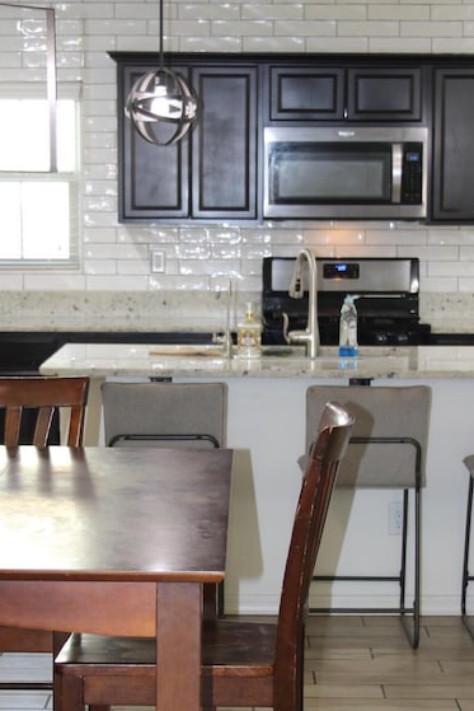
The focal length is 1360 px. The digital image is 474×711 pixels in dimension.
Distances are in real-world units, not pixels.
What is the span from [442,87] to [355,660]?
363 centimetres

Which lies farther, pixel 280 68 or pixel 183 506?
pixel 280 68

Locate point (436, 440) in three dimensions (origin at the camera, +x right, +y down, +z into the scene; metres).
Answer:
(0.72, 0.31, 4.90)

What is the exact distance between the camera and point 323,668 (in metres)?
4.25

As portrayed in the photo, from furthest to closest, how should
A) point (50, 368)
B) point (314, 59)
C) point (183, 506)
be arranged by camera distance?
point (314, 59) → point (50, 368) → point (183, 506)

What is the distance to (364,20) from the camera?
7.32m

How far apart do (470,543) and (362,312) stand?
244 cm

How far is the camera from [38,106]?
7.57 metres

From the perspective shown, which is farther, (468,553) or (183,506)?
(468,553)

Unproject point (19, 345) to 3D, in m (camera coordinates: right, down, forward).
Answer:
(-1.09, -0.05, 6.88)

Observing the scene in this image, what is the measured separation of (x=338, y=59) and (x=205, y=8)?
2.72 ft

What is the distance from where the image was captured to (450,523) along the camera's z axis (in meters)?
4.91

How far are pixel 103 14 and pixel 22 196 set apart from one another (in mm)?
1064

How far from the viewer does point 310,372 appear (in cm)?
462

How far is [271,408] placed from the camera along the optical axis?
486 cm

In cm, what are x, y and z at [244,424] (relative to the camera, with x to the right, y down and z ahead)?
(3, 25, 487)

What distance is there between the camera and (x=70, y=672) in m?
2.37

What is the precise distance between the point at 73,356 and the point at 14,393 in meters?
1.51

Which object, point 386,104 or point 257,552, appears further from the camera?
point 386,104

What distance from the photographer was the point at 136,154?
7.09 meters

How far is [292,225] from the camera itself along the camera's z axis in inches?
290

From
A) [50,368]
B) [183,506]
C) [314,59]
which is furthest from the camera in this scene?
[314,59]

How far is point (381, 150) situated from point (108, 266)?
1608 millimetres
